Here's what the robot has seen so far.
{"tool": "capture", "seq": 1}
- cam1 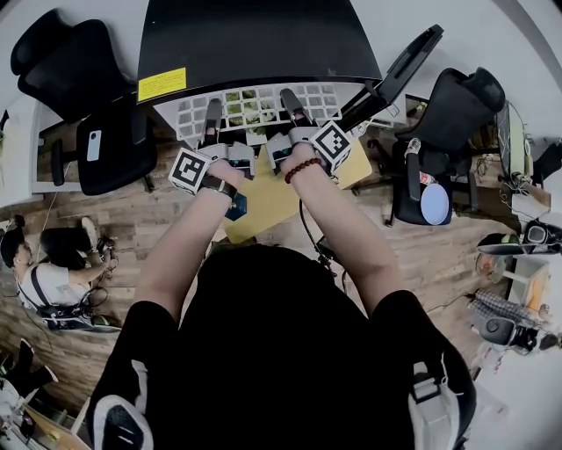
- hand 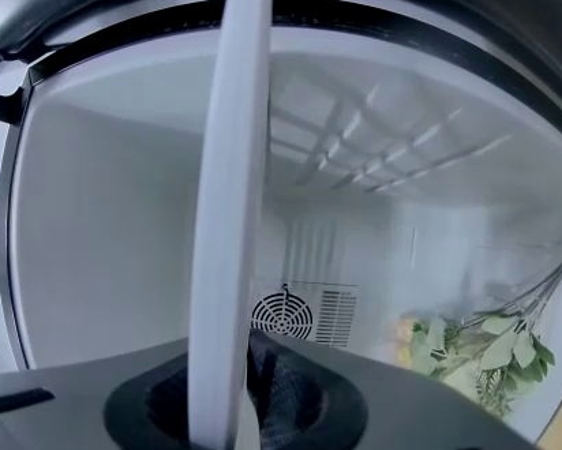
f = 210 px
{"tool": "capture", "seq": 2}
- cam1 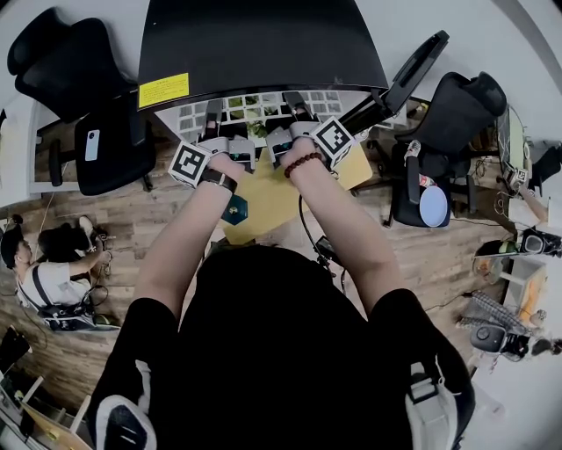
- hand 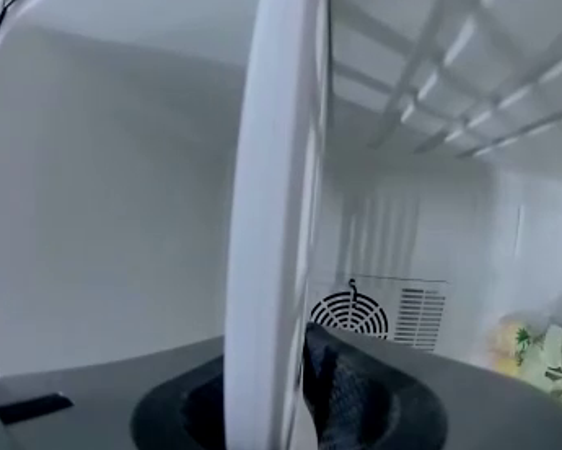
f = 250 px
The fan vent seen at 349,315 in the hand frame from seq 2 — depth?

20.6 cm

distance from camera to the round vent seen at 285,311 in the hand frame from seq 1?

23.4 cm

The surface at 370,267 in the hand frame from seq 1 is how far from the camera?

24.8 cm

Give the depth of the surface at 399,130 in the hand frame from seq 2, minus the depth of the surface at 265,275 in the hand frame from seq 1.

-8.4 cm

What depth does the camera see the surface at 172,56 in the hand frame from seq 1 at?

6.5 cm

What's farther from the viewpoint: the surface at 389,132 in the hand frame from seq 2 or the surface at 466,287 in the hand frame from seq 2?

the surface at 466,287 in the hand frame from seq 2

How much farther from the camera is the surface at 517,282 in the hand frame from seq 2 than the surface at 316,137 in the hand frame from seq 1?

5.5 cm

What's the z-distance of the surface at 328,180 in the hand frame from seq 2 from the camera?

19.8 cm

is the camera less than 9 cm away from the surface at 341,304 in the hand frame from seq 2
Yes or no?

no

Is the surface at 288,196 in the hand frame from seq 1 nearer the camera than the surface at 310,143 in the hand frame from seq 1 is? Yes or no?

no

